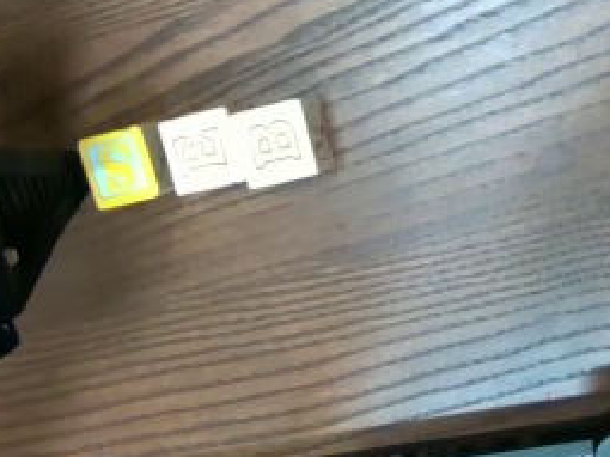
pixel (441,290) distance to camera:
33 centimetres.
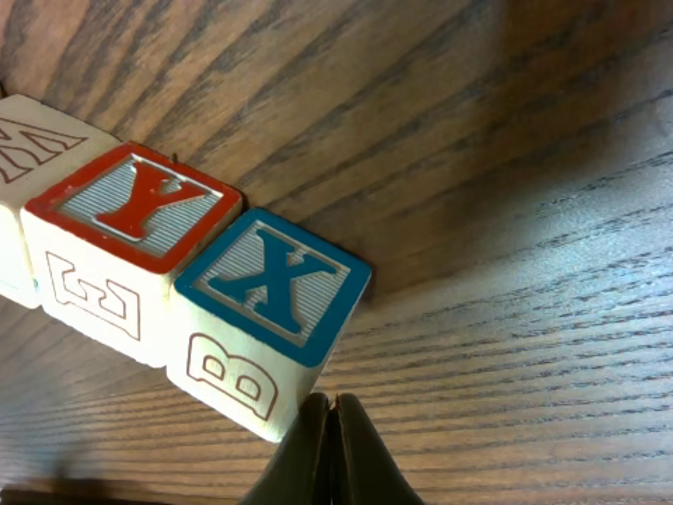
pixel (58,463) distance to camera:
28 centimetres.
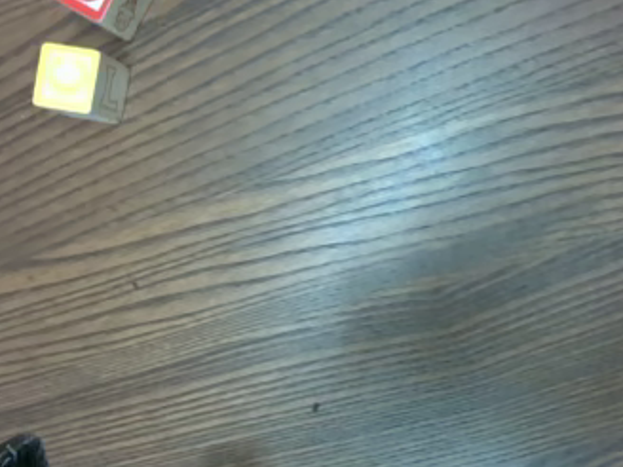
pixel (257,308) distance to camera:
31 centimetres.
